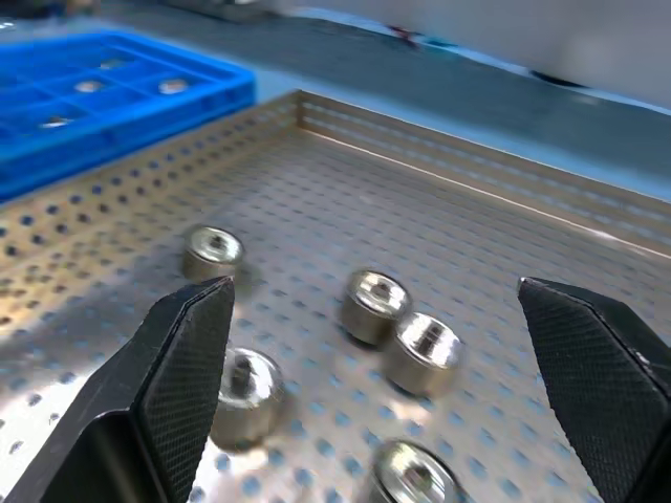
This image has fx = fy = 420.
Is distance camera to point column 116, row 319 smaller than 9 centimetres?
no

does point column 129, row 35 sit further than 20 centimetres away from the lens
yes

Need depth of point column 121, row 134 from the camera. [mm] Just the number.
291

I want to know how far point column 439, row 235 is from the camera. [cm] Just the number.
30.6

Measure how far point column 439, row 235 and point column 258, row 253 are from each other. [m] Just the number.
0.132

